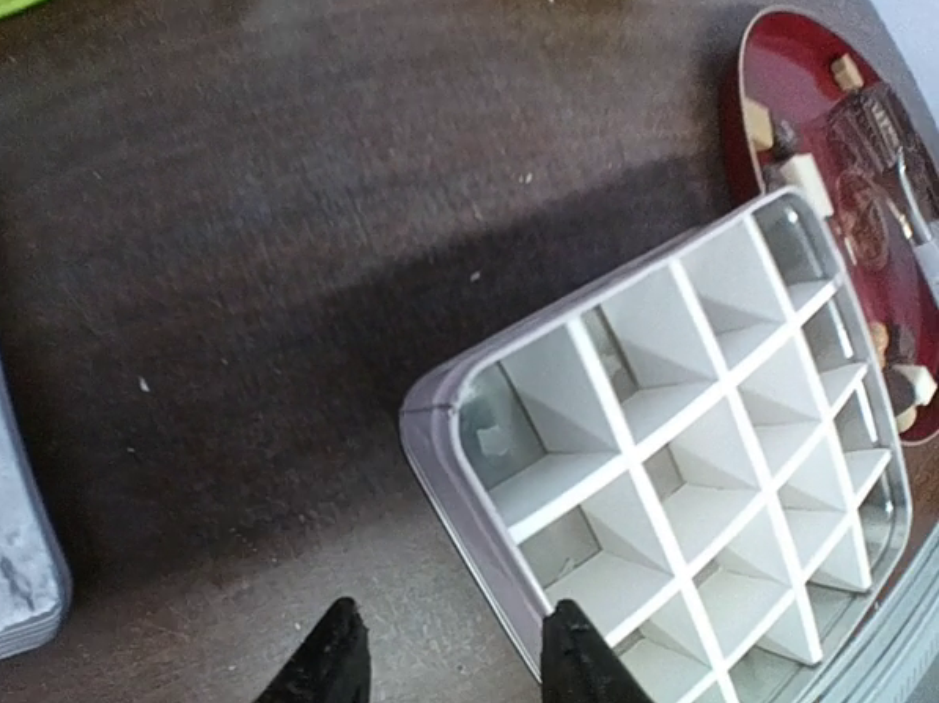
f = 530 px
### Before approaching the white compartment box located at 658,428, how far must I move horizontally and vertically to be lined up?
0.060m to the right / 0.005m up

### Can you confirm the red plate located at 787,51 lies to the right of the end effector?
yes

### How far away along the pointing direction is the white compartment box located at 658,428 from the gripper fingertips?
0.062m

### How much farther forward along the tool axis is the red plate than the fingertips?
0.275m

